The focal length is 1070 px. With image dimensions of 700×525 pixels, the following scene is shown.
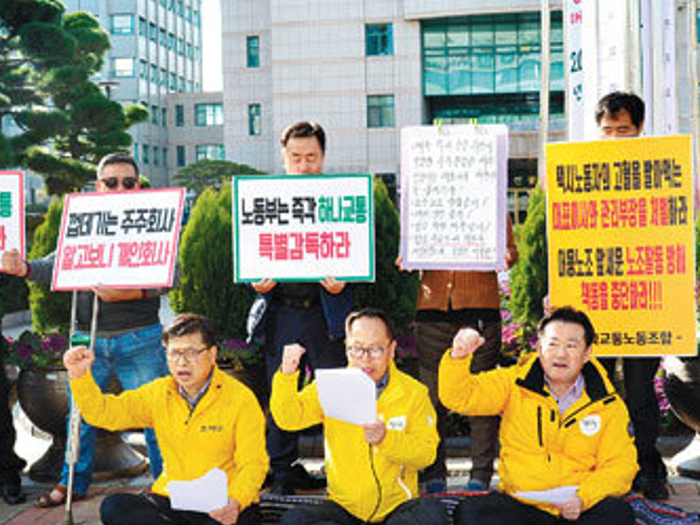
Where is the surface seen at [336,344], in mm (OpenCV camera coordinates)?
(-80, 477, 6157)

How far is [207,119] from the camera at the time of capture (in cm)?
7260

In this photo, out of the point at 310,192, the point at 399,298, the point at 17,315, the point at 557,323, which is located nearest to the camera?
the point at 557,323

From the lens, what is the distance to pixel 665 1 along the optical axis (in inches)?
384

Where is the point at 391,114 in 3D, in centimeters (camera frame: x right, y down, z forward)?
(149, -537, 3914)

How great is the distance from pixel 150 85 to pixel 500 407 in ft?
247

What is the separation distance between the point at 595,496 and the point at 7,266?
11.5 feet

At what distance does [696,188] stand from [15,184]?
405 centimetres

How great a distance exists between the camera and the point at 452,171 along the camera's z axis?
20.1 ft

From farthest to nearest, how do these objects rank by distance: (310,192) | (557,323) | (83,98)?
1. (83,98)
2. (310,192)
3. (557,323)

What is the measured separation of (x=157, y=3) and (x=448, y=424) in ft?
254

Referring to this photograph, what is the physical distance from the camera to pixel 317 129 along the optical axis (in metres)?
6.20

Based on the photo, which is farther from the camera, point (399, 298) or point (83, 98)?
point (83, 98)

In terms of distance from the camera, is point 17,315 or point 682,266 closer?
point 682,266

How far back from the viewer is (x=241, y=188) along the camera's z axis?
6035 millimetres

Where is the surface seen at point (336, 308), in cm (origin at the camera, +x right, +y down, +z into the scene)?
(-8, 27, 607)

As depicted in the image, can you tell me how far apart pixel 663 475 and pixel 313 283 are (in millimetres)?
2270

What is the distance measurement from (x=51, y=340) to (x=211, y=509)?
8.93ft

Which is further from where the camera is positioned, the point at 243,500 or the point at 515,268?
the point at 515,268

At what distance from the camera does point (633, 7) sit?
9.05 m

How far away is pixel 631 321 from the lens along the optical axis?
587 centimetres

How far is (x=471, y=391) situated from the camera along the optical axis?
16.7ft

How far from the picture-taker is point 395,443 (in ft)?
16.3
